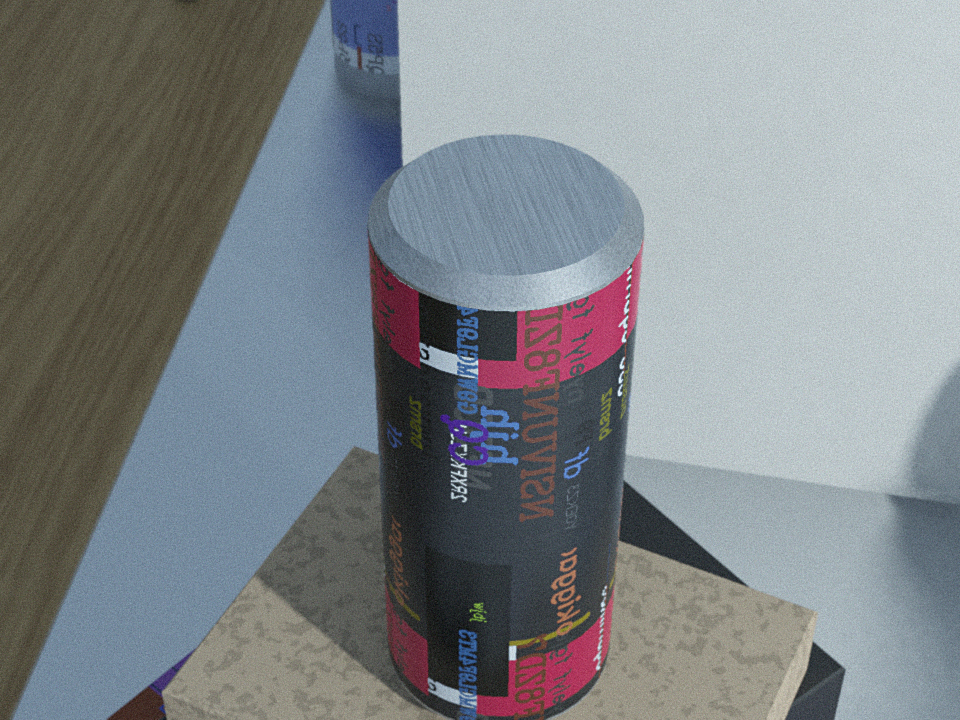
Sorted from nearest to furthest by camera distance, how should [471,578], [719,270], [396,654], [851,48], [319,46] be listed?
[471,578], [396,654], [851,48], [719,270], [319,46]

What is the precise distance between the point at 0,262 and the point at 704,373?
162.2 centimetres

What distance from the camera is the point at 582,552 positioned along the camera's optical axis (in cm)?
36.5

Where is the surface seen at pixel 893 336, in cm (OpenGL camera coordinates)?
(15.2, 0.9, -63.6)

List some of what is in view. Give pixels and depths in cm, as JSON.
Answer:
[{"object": "can", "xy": [502, 418], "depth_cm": 33.0}]

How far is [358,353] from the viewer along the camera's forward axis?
74.9cm

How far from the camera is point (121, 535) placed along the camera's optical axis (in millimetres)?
669

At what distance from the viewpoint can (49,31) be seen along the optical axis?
2.540 meters

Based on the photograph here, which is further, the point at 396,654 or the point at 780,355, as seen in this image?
the point at 780,355

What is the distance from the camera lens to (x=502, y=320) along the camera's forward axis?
0.314 metres

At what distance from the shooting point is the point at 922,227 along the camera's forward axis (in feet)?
1.974

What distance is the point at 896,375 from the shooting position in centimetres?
64.7

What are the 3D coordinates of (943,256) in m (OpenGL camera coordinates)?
(0.163, 0.036, -0.608)

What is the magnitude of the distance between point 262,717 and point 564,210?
0.150m

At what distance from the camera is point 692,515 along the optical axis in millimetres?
679

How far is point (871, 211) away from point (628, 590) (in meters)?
0.225

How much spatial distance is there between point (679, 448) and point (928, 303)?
122 millimetres

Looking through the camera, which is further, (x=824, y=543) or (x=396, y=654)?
(x=824, y=543)
